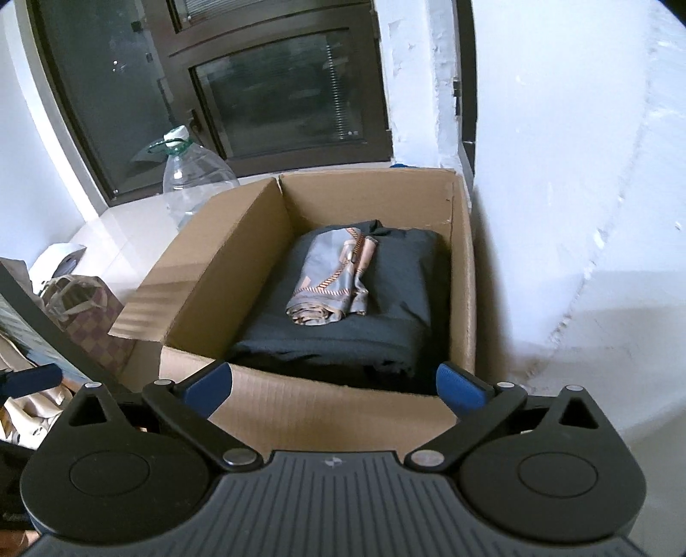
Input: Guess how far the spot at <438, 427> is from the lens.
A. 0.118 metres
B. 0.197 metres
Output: B. 0.197 metres
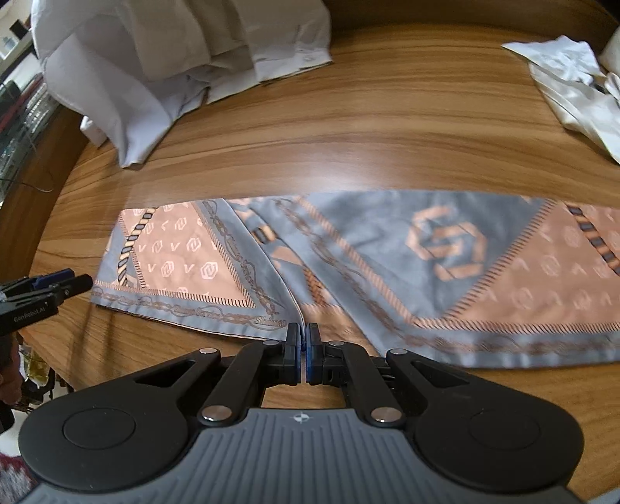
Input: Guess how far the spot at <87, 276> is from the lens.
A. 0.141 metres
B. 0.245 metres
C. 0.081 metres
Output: B. 0.245 metres
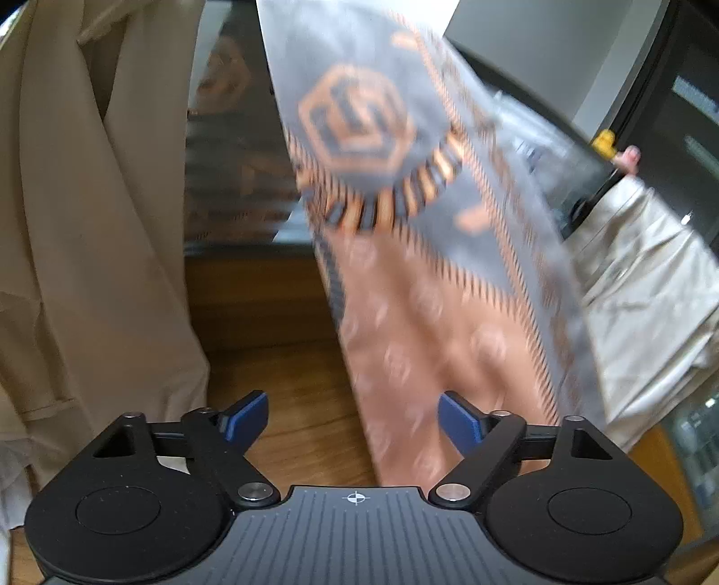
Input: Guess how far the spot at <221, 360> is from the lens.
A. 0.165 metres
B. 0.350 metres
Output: B. 0.350 metres
